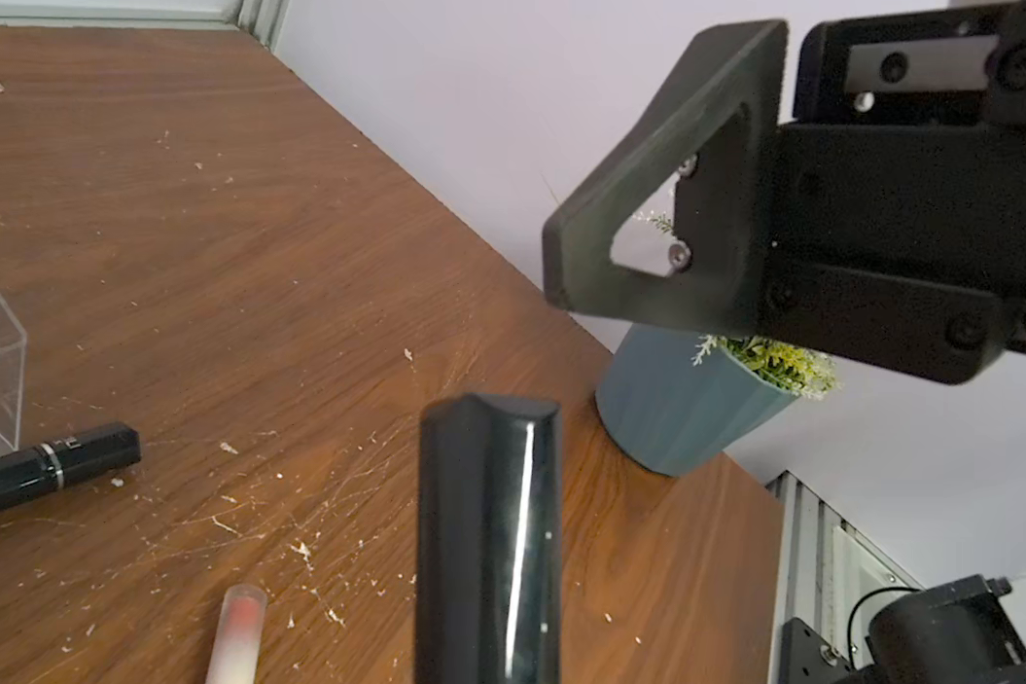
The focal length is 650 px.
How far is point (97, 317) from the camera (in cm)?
36.1
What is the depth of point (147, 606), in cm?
28.2
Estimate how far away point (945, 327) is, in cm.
14.1
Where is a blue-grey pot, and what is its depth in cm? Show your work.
Position in the image: (674, 409)
Edge pixels: (611, 362), (734, 441)
Apparent span = √((734 − 611)² + (441 − 362)²) = 146 px
True span ≈ 10.9 cm
Distance = focal length × true span ÷ apparent span = 650 × 10.9 ÷ 146 = 48.5 cm
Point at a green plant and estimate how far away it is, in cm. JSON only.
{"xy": [791, 368], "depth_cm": 46.7}
